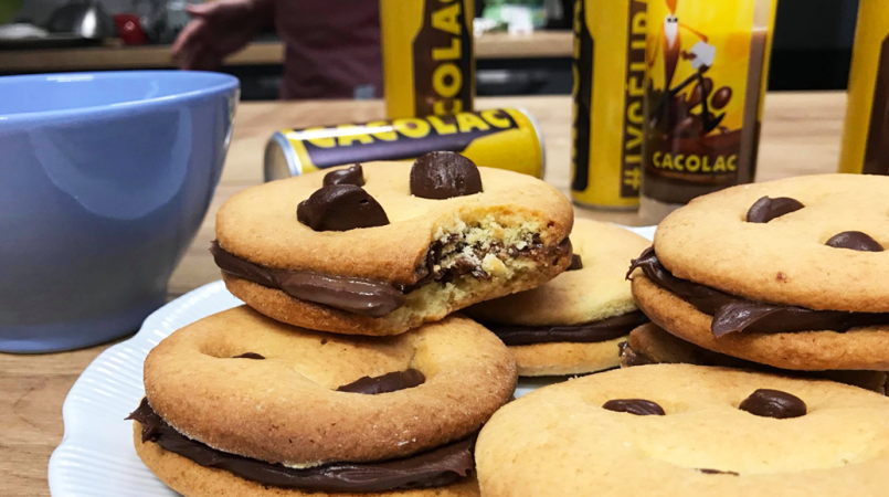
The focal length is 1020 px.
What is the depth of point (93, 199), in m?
0.27
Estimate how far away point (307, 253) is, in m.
0.24
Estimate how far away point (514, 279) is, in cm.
25.7
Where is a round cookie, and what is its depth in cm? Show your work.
Location: (310, 383)
Edges: (145, 383), (512, 390)
Span in pixels = sqrt((512 - 145)**2 + (390 - 383)**2) = 367 px
Actual span ~ 7.9 cm
Depth = focal length * actual span / span in pixels = 1020 * 7.9 / 367 = 22.0 cm
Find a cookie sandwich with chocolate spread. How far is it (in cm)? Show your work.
Location: (391, 242)
Edges: (215, 258), (570, 225)
Span in pixels = sqrt((570 - 215)**2 + (258 - 225)**2) = 357 px
Actual span ~ 8.7 cm
Depth = focal length * actual span / span in pixels = 1020 * 8.7 / 357 = 24.9 cm
